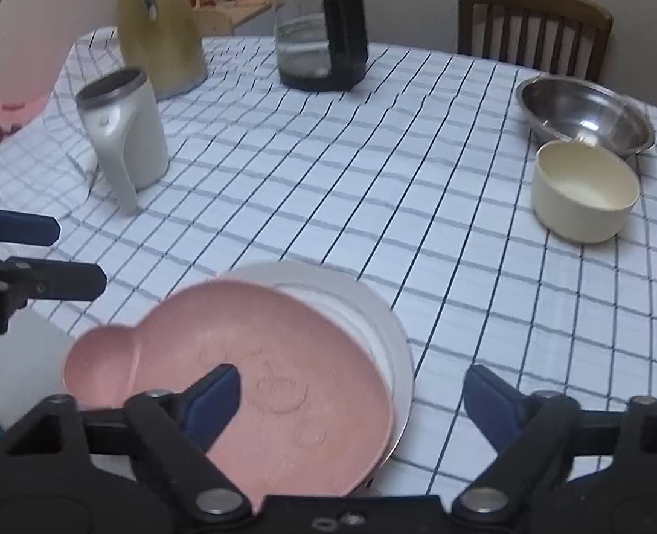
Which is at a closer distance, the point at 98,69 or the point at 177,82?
the point at 177,82

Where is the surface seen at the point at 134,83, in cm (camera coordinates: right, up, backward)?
(-20.9, 19.4, -42.1)

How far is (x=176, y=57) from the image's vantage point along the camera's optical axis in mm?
634

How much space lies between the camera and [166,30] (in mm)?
597

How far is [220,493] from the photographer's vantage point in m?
0.058

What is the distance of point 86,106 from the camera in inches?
16.15

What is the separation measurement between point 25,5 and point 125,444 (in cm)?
101.4

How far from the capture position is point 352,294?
338mm

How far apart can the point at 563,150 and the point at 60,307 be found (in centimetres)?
53.8

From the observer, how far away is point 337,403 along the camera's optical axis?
0.928 feet

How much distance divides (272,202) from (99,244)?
199 millimetres

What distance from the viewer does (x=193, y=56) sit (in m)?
0.660

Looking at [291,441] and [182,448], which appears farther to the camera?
[291,441]

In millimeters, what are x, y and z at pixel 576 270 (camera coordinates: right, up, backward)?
(226, -4, -368)

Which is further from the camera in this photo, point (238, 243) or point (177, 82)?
point (177, 82)

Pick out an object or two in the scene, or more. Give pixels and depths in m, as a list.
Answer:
- checked tablecloth (363, 194): 0.460 m

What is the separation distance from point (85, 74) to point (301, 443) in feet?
2.539

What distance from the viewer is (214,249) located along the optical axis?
42.7cm
